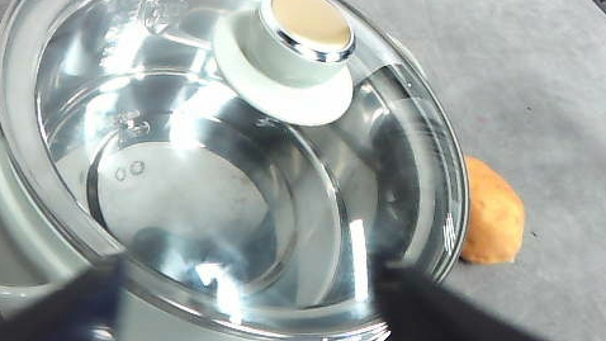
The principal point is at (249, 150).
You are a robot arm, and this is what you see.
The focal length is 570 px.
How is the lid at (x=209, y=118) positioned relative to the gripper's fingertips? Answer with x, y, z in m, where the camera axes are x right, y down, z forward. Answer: (-0.027, -0.048, 0.253)
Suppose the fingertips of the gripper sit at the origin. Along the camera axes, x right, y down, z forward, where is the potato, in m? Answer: (0.192, 0.040, 0.320)
